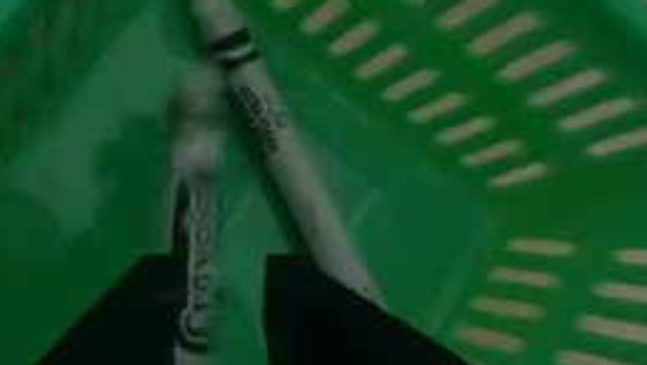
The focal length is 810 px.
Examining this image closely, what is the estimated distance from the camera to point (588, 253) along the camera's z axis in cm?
15.8

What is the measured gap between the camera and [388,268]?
0.556 ft

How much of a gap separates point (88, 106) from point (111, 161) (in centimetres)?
1.1

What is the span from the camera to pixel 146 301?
84 mm

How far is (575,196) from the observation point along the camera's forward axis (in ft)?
0.528

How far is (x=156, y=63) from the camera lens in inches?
5.99

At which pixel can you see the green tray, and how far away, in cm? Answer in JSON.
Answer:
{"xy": [523, 163], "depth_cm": 16.4}

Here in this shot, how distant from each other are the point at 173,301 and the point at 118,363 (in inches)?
0.64

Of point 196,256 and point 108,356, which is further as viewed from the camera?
point 196,256

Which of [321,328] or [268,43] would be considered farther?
[268,43]

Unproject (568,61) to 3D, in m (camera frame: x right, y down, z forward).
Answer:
(0.038, -0.019, 0.138)

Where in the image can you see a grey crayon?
(193, 343)

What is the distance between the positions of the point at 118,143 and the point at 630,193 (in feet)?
0.295

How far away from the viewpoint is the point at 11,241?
139 millimetres

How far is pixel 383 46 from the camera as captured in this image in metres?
0.154

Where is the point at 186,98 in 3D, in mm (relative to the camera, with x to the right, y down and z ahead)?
(-26, -16, 152)

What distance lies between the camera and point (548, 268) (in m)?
0.163

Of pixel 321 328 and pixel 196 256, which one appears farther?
pixel 196 256

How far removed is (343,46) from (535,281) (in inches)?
2.23
